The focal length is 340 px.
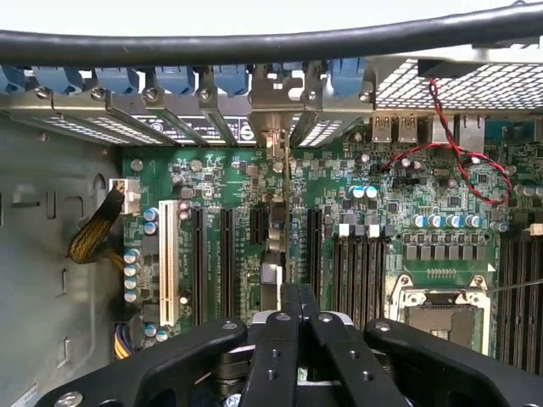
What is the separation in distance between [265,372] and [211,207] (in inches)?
6.66

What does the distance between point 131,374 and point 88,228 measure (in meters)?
0.111

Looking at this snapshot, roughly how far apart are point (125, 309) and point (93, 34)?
7.99 inches

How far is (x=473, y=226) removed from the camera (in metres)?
0.238

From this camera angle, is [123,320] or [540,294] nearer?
[123,320]

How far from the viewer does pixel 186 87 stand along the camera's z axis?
11.8cm

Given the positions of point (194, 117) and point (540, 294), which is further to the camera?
point (540, 294)

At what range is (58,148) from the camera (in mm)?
175

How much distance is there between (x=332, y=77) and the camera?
11.7cm

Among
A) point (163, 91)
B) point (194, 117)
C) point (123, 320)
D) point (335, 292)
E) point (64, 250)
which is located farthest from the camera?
point (335, 292)

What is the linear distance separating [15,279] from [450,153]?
0.885 feet

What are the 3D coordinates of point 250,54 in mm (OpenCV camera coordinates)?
(-5, -40, 86)

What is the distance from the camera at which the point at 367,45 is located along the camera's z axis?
85 millimetres

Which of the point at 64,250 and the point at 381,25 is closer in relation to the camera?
the point at 381,25

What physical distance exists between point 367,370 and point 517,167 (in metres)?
0.237

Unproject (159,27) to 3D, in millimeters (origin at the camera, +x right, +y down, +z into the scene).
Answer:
(-28, -45, 83)

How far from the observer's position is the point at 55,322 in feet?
0.574

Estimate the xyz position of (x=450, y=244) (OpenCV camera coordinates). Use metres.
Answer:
(0.131, 0.027, 0.243)

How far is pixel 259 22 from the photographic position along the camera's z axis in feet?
0.275

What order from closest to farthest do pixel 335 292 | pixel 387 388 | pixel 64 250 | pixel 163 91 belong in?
pixel 387 388
pixel 163 91
pixel 64 250
pixel 335 292

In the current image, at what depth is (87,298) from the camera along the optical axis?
0.207 meters

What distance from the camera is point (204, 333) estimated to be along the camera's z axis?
102 mm

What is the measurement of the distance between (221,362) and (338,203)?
0.533 ft
